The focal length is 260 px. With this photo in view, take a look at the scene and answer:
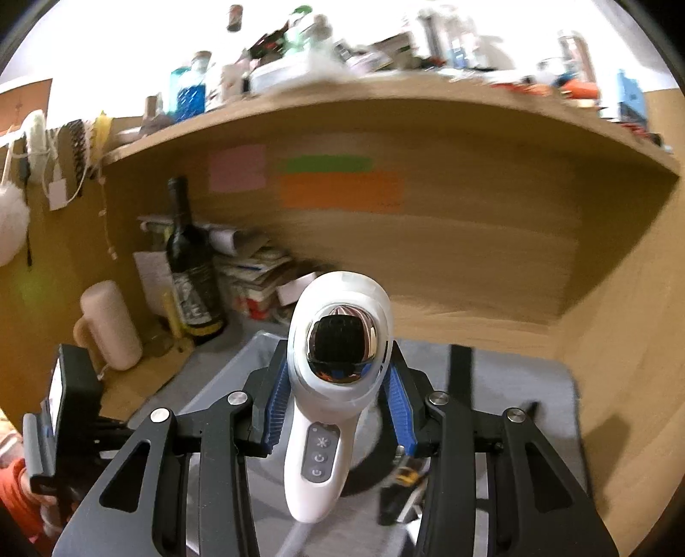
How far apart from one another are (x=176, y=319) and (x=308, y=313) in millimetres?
441

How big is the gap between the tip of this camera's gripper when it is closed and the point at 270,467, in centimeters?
20.6

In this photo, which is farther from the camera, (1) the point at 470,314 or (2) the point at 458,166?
(1) the point at 470,314

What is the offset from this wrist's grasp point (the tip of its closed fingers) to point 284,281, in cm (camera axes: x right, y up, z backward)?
(-8.2, 4.2, -29.2)

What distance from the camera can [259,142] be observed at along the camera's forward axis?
1.373ft

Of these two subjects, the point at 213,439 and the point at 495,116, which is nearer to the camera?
the point at 213,439

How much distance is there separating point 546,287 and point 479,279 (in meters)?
0.133

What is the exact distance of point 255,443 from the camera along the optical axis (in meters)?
0.063

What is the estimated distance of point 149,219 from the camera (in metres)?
0.395

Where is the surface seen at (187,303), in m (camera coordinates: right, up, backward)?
(-0.223, -0.028, -0.355)

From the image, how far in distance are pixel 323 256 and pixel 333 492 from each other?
404mm

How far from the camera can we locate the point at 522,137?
0.226 meters

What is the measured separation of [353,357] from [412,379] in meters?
0.023

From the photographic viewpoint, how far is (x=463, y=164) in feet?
1.081

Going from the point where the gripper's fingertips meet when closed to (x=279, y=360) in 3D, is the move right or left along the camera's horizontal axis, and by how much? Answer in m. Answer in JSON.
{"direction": "left", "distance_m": 0.023}

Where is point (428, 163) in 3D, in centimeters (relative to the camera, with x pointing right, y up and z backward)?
(14.0, 18.1, -34.8)

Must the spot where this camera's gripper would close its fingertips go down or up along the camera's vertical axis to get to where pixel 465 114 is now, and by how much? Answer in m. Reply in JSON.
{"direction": "up", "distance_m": 0.188}

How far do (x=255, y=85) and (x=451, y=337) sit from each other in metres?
0.481

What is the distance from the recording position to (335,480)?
0.104 meters

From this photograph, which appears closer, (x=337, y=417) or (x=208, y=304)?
(x=337, y=417)

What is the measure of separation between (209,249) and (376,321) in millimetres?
345

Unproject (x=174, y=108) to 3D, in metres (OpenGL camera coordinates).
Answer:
(-0.271, 0.298, -0.310)

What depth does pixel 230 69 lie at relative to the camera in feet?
0.668

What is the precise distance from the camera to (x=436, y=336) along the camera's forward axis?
1.516 ft

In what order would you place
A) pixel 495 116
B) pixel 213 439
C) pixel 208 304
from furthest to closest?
pixel 208 304
pixel 495 116
pixel 213 439

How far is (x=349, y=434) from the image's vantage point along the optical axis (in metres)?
0.106

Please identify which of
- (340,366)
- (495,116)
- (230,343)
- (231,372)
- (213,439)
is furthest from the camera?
(230,343)
